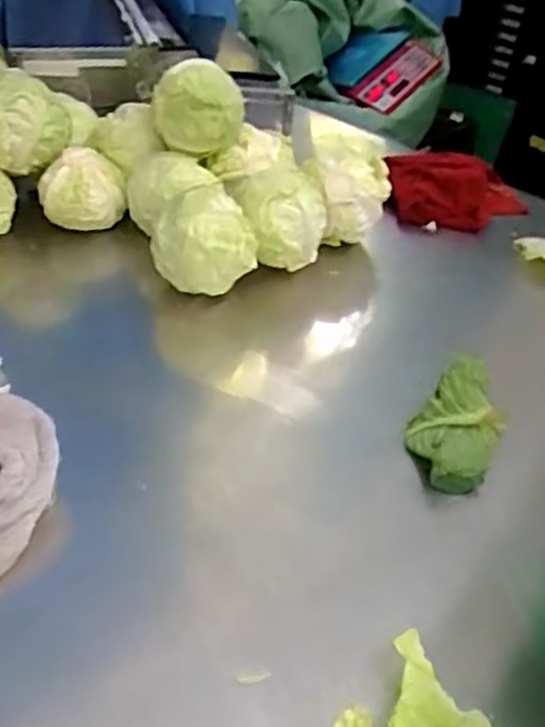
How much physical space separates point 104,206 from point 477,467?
1.819 ft

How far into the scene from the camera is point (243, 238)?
0.778 meters

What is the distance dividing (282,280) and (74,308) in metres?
0.253

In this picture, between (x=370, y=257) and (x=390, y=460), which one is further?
(x=370, y=257)

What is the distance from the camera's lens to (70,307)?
85.3 cm

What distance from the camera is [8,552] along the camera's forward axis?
0.512m

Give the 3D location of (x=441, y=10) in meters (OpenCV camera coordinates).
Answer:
(0.554, -1.160, 2.375)

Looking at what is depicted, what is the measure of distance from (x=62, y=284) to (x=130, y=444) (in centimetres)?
25.9

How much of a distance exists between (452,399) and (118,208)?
496 mm

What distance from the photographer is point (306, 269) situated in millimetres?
887

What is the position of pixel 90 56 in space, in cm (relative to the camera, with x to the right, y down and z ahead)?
(-26.0, -43.7, 101.8)

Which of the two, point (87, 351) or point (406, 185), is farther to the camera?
point (406, 185)

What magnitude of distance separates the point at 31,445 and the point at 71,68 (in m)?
0.696

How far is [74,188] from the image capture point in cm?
86.8

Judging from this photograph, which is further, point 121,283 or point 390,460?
point 121,283

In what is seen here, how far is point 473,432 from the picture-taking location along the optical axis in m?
0.677

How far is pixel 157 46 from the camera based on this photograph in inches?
42.80

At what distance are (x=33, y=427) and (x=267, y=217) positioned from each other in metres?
0.379

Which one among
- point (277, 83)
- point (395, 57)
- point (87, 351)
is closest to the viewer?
point (87, 351)

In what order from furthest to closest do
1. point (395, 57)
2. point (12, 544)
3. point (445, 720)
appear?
point (395, 57) > point (12, 544) > point (445, 720)

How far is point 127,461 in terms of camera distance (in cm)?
69.0

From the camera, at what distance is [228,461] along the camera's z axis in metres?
0.652

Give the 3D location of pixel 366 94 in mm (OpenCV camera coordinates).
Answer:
(239, -686, 1835)
